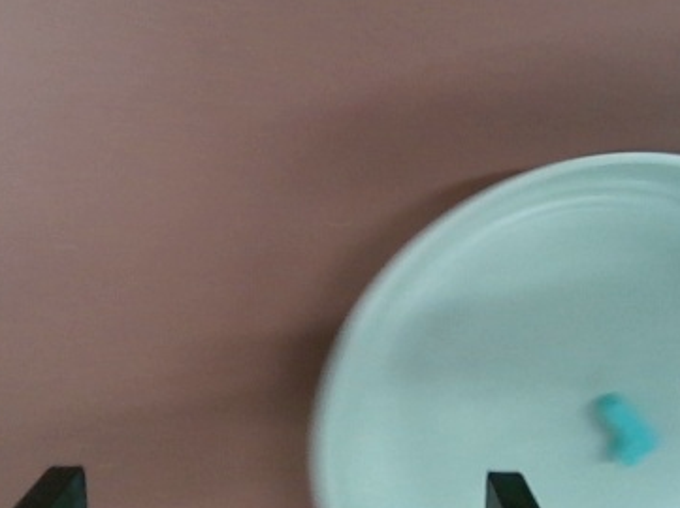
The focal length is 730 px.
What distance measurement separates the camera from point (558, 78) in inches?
9.52

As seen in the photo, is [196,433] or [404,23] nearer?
[404,23]

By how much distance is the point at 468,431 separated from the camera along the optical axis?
0.265 meters

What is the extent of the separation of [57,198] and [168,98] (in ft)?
0.168

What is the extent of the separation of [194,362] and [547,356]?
0.125m

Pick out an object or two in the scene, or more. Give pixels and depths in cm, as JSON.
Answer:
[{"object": "small teal letter", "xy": [628, 429], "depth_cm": 26.5}, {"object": "green plate", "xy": [524, 318], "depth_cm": 25.6}]

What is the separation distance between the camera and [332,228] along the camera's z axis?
0.251 metres

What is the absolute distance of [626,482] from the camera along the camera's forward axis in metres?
0.273

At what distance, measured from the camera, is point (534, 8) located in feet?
0.775

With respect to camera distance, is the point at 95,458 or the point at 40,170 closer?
the point at 40,170

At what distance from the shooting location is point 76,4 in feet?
0.755

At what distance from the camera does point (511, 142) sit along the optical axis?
0.809 ft

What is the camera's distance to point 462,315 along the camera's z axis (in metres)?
0.254

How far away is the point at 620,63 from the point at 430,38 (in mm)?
65

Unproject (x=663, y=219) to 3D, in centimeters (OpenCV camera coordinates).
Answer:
(11.0, -1.2, 24.7)

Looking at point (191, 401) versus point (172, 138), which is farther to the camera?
point (191, 401)

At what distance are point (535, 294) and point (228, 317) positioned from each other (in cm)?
10.7

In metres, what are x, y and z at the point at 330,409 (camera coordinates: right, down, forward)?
(-0.003, 0.052, 0.245)
